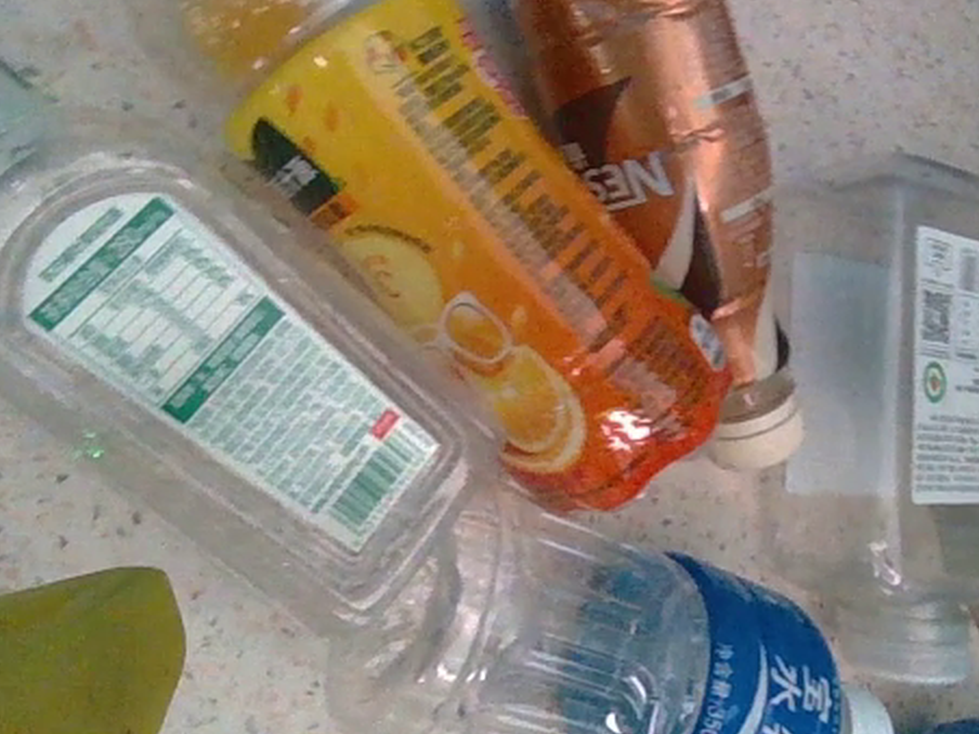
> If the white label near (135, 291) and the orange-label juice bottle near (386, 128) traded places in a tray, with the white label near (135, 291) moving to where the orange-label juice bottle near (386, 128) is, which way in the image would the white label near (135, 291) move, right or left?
right
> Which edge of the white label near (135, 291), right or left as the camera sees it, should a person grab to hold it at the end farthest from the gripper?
left
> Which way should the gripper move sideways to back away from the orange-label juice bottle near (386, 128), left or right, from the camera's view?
right
